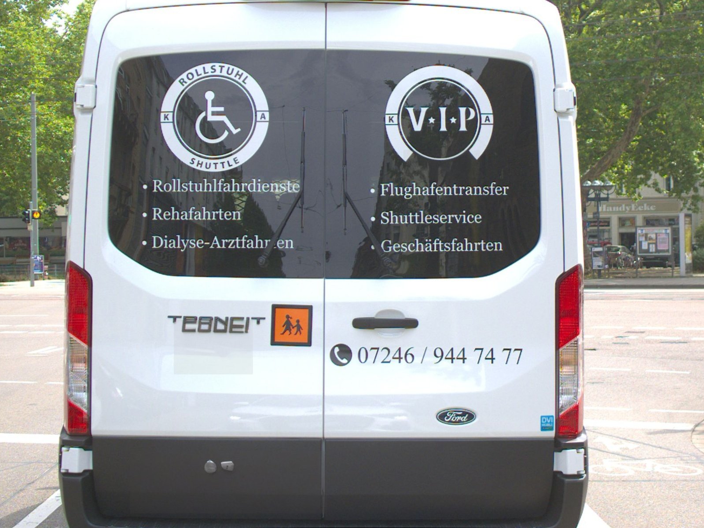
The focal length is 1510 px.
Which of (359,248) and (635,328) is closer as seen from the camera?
(359,248)

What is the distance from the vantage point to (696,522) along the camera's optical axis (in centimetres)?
846

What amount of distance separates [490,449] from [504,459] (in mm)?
71

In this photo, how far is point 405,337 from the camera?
17.3 ft

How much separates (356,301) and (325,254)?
0.66ft

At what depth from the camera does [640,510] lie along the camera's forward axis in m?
8.72

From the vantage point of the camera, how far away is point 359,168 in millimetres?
5336

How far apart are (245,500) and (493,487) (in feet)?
2.89

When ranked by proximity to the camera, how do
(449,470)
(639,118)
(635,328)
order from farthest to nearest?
1. (639,118)
2. (635,328)
3. (449,470)

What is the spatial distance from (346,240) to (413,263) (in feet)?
0.82

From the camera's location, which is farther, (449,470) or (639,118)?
(639,118)

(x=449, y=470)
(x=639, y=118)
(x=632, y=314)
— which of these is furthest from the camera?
(x=639, y=118)

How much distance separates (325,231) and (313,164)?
24cm

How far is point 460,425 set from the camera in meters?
5.26

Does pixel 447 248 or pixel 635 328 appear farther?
pixel 635 328

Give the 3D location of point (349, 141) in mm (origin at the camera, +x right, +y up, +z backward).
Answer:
(-9, 422, -5195)

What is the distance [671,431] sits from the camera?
1273 cm

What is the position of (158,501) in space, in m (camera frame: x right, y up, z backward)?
(-0.68, -0.82, -5.27)

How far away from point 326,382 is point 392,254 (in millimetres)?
506

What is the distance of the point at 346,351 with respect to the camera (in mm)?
5278

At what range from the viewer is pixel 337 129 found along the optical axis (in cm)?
533

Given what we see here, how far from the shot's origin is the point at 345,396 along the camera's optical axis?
207 inches

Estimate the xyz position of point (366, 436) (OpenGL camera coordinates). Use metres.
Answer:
(0.05, -0.59, -5.24)
